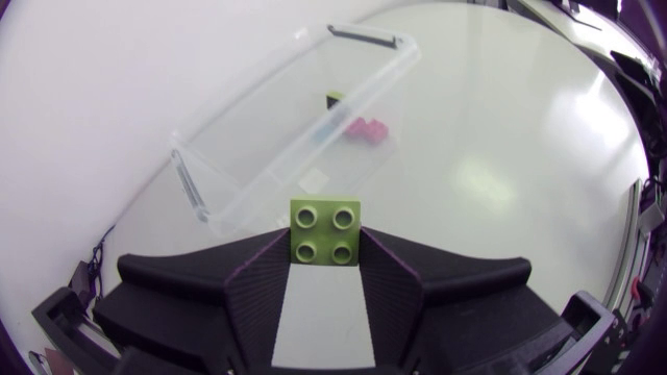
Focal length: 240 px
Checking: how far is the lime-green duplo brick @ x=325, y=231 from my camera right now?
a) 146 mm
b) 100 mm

b

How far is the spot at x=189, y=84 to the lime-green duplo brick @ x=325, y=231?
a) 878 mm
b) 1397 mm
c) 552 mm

c

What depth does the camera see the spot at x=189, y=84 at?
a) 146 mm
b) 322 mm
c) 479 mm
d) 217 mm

c

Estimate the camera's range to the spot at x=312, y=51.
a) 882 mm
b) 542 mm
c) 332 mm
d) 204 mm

c

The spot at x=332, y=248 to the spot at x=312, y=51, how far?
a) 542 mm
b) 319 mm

b

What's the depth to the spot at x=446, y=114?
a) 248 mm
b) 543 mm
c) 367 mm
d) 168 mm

c

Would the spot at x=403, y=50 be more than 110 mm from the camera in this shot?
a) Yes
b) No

a

